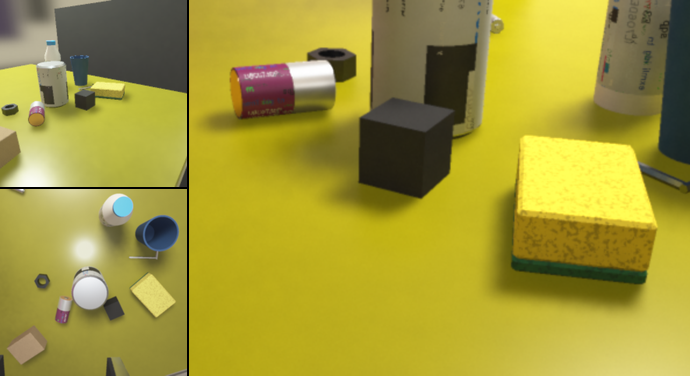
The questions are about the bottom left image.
**State the distance between the gripper fingertips and the hex key seen at column 145, row 257. (in cm)**
~42.8cm

**Forward gap along the gripper's axis between gripper tips and the can seen at column 89, row 288? (in cm)**
~29.0cm

**In the image from the wrist camera, what shift lines the gripper up on the cup seen at column 158, row 233? (in cm)**
right 19.1cm / up 6.7cm

**What's the straight-line gap from fingertip to the sponge seen at column 152, row 294? (in cm)**
~41.8cm

